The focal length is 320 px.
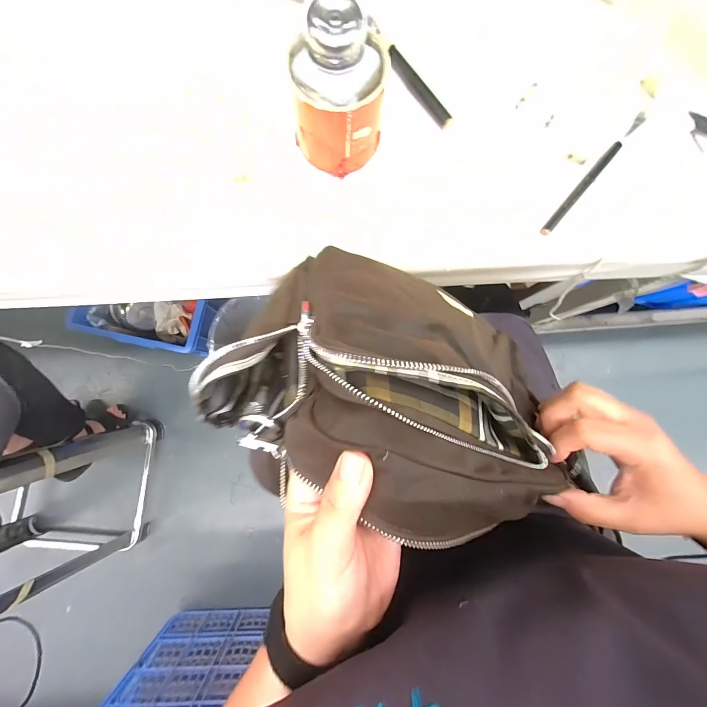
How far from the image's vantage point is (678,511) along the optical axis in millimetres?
217

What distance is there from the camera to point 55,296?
442mm

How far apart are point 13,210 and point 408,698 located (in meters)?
0.58

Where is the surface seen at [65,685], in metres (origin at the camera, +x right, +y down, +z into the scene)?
(-1.173, 1.353, 1.283)

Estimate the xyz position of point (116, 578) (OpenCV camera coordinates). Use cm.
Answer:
(-109.0, 103.3, 144.8)

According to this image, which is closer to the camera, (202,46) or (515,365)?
(515,365)

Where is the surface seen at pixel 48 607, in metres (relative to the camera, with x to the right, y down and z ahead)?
(-1.242, 1.034, 1.284)

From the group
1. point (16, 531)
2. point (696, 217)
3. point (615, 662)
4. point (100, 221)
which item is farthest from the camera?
point (16, 531)

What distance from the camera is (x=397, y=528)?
0.17 metres

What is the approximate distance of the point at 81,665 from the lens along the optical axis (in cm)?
132.0

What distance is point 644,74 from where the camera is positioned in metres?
0.31

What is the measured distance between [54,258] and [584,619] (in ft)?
2.08

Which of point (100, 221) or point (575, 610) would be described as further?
point (100, 221)

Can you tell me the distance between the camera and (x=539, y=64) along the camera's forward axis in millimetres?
306

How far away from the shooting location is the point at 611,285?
0.55 metres

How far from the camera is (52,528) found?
1.01m

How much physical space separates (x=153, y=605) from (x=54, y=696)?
1.252 feet

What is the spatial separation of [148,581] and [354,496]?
2.00m

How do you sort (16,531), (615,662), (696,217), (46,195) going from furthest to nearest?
(16,531) → (46,195) → (696,217) → (615,662)

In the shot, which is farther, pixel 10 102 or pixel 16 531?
pixel 16 531

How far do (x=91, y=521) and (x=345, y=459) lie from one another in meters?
1.36

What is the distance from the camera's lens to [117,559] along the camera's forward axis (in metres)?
1.49

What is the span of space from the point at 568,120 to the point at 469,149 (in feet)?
0.31
